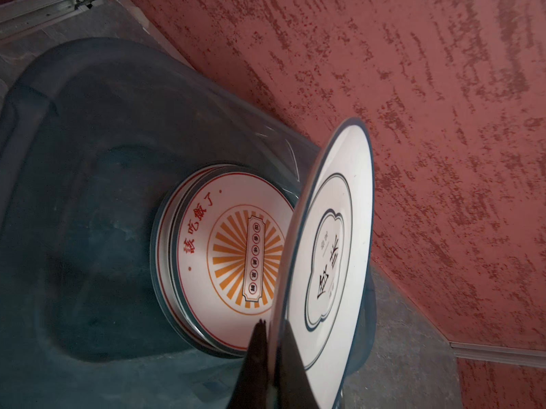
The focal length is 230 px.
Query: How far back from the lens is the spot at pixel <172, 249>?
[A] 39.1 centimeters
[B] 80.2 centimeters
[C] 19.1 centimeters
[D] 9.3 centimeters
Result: C
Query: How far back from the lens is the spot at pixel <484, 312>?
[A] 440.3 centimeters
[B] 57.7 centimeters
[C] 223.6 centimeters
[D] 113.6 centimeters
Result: B
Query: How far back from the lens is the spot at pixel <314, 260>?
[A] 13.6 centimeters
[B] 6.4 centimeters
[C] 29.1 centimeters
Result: A
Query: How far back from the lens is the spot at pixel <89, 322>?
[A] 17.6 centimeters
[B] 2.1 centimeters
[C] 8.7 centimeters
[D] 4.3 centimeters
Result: A
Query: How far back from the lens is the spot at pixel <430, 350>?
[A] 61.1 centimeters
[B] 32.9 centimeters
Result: A
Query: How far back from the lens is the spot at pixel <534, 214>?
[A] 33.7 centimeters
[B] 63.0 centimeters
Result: A
